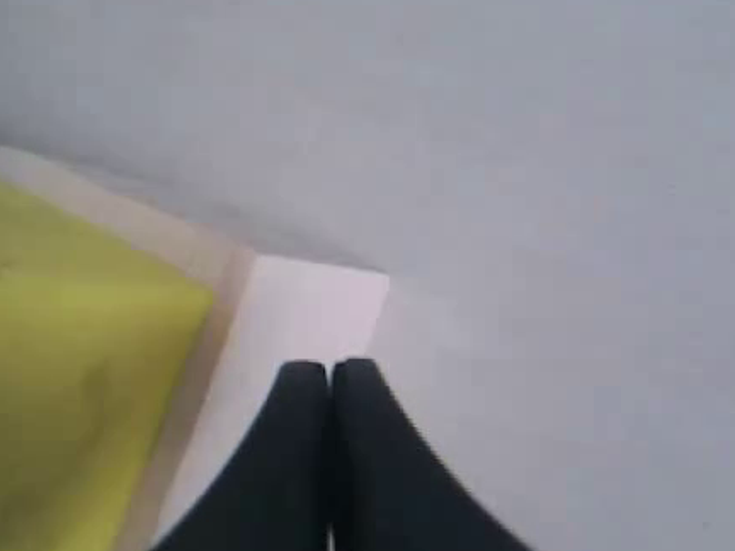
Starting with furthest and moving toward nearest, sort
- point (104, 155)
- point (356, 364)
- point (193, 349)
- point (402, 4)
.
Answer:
point (104, 155), point (402, 4), point (193, 349), point (356, 364)

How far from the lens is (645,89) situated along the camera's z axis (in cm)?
21.9

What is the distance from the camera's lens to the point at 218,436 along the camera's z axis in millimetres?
186

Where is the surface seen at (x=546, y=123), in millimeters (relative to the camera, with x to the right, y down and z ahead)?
(49, -41, 228)

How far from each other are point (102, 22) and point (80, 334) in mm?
184

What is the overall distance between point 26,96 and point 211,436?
0.179 m

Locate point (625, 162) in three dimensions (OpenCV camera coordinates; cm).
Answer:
(6.6, -3.0, 22.0)

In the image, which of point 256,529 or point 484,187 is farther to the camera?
point 484,187

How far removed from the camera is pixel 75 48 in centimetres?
29.2

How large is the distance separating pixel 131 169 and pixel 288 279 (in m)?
0.117

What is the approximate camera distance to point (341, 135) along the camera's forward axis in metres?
0.251

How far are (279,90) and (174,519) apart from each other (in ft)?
0.442

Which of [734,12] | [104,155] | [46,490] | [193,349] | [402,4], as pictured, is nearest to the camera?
[46,490]

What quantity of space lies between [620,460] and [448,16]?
128 mm

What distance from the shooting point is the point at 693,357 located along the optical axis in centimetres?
21.3

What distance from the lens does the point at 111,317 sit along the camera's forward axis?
0.479 ft

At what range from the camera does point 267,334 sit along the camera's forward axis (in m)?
0.189

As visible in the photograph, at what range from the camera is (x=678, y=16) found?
0.217 m

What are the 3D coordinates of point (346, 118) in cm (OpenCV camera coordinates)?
(-0.6, -4.8, 25.1)

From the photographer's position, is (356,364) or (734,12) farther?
(734,12)

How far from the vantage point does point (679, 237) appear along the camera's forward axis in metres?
0.215

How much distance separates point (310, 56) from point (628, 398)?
0.134 meters
